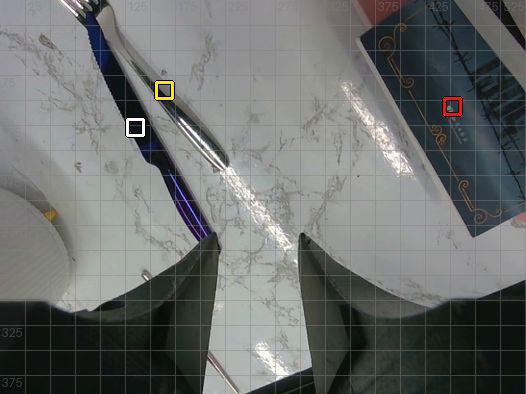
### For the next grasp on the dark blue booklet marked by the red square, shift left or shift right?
Easy: right.

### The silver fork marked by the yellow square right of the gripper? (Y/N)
N

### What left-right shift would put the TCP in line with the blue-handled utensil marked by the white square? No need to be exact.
10 cm to the left.

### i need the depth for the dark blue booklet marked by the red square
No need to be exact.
Looks like 18 cm.

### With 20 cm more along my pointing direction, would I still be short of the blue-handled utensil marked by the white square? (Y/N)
N

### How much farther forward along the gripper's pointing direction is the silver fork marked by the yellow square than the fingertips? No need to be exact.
14 cm.

